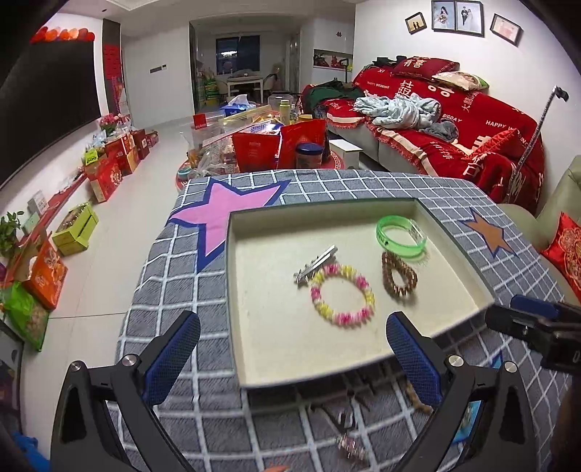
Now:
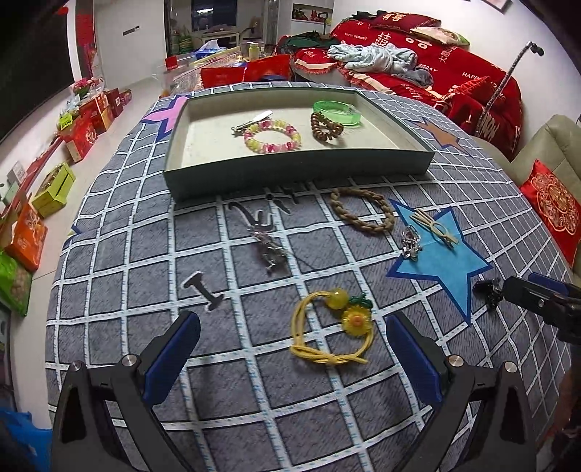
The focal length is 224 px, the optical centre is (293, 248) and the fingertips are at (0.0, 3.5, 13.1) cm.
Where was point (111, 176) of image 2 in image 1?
[149, 318]
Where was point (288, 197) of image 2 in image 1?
[367, 388]
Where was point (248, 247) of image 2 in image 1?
[333, 448]
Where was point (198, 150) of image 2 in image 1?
[257, 308]
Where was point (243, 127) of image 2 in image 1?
[308, 275]
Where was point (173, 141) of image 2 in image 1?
[229, 302]
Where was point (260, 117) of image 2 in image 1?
[323, 256]
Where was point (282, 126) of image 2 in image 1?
[352, 275]
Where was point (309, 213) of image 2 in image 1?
[386, 406]
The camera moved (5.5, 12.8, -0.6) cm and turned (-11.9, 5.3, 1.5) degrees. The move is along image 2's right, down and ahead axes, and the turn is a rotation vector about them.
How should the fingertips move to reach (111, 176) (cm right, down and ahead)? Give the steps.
In image 1: (149, 318)
Lens distortion: too large to triangulate
Estimated depth ≈ 20.1 cm
Right of the camera ≈ -22.7 cm
Down from the camera ≈ -9.1 cm
Offset = (right, down, depth) − fingertips = (-22.7, -9.1, 20.1) − (0.0, 3.5, 13.1) = (-22.7, -12.6, 7.0) cm
Between the fingers? no
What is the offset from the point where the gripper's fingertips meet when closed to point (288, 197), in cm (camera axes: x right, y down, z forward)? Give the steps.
In image 1: (367, 388)
Lens distortion: too large to triangulate
Estimated depth ≈ 19.1 cm
Right of the camera ≈ -0.4 cm
Down from the camera ≈ -4.5 cm
Offset = (right, down, depth) − fingertips = (-0.4, -4.5, 19.1) − (0.0, 3.5, 13.1) = (-0.4, -8.0, 6.0) cm
Between the fingers? no
